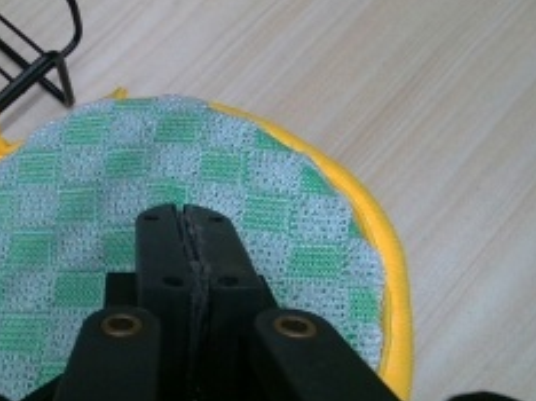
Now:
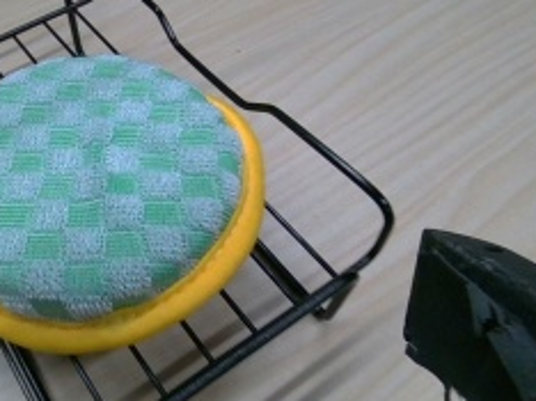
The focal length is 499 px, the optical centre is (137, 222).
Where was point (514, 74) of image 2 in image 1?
out of view
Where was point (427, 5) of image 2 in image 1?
out of view
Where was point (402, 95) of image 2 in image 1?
out of view
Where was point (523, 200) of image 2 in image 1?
out of view
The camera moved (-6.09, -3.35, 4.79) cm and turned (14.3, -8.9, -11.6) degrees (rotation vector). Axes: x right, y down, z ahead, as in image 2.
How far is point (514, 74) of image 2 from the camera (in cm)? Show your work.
Match in image 1: out of view, so can't triangulate
Depth ≈ 24.9 cm
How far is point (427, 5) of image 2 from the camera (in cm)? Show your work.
Match in image 1: out of view, so can't triangulate
Depth ≈ 28.2 cm
